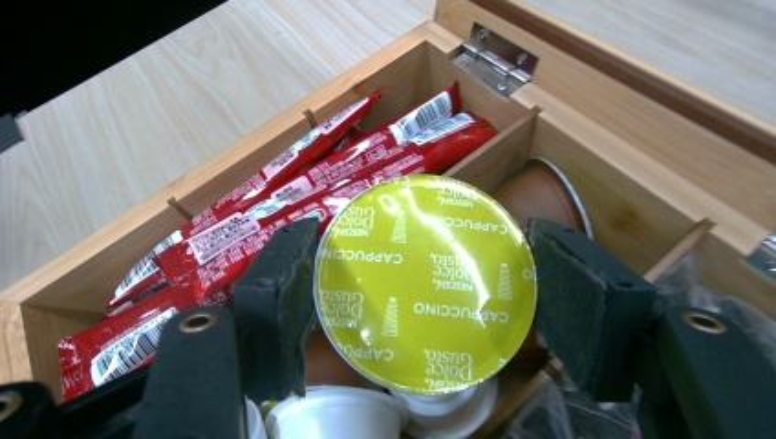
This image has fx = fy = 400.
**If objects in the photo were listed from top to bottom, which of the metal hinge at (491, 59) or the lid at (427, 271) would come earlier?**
the metal hinge

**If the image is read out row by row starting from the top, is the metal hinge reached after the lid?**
no

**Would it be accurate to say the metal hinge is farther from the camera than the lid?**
yes

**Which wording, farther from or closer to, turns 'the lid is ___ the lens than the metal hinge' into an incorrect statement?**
farther from

